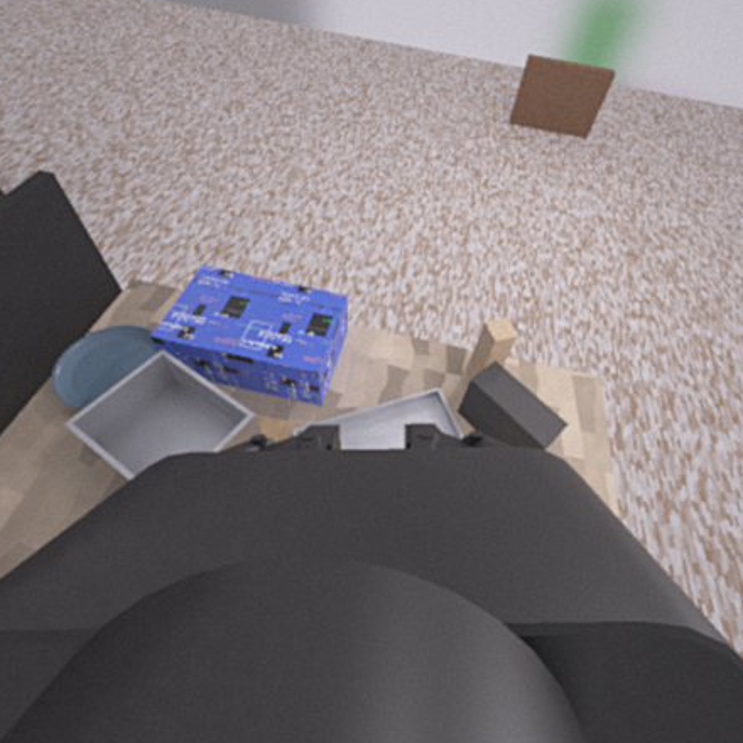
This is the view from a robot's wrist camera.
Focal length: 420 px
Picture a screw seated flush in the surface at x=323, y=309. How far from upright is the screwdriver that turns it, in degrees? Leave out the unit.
0
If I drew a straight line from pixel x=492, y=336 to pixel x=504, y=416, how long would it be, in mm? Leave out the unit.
100
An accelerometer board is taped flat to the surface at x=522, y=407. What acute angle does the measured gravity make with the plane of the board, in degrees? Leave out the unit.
90
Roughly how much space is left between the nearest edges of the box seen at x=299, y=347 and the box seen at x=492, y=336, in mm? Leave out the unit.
190
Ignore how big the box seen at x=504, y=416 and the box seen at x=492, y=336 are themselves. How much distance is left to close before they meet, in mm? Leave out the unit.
9
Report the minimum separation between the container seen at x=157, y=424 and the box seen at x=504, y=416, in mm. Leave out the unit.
261
